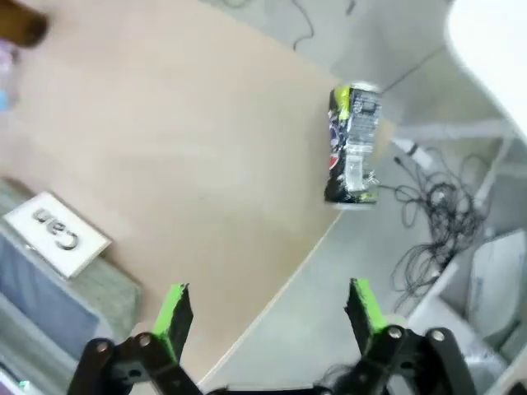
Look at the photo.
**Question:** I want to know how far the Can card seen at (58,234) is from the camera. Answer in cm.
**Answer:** 26.6

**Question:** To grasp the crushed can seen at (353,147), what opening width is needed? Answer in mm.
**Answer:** 39

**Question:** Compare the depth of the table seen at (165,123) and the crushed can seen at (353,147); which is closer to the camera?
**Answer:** crushed can

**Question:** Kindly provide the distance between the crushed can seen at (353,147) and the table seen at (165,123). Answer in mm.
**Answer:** 190

